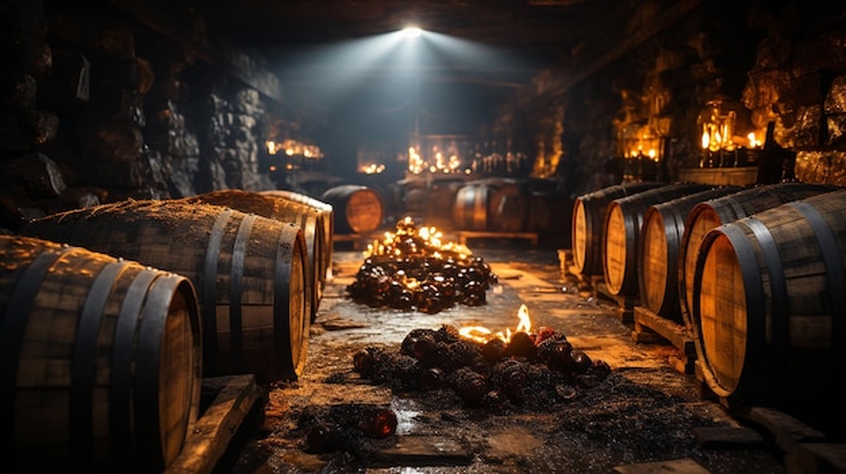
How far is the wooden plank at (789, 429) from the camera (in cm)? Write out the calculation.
Edge pixels: (754, 407), (818, 441)
Real size ≈ 31.7 cm
Size in the image = √((818 − 754)² + (441 − 407)²) = 72 px
Focal length ≈ 580 px
Distance from the camera = focal length × real size / size in the image = 580 × 31.7 / 72 = 255.4 cm
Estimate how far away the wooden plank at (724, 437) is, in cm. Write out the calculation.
Edge pixels: (694, 437), (763, 438)
Real size ≈ 32.5 cm
Size in the image = √((763 − 694)² + (438 − 437)²) = 69 px
Distance from the camera = focal length × real size / size in the image = 580 × 32.5 / 69 = 273.2 cm
